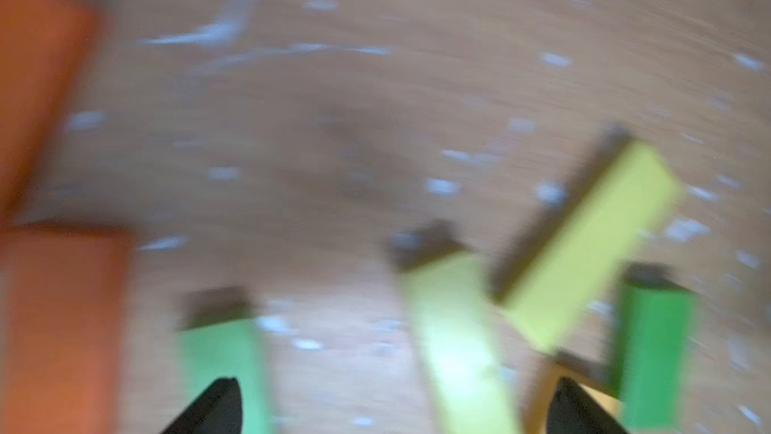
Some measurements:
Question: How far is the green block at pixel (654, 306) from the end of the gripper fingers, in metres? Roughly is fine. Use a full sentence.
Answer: The straight-line distance between the gripper tips and the green block at pixel (654, 306) is 0.14 m.

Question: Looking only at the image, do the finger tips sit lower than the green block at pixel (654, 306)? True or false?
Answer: True.

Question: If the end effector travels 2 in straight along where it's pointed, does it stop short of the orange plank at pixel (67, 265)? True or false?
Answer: False

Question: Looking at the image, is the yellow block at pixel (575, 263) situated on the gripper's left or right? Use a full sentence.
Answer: Compared with the jaws, the yellow block at pixel (575, 263) is off to the right.

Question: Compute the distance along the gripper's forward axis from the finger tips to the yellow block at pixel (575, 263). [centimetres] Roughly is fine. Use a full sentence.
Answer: Along where the gripper points, the separation between its tips and the yellow block at pixel (575, 263) is 6 cm.

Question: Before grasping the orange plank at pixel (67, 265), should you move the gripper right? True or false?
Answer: False

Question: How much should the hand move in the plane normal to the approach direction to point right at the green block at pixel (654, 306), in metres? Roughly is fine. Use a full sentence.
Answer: The alignment correction needed for the green block at pixel (654, 306) in the tool frame is 0.12 m to the right and 0.03 m down.

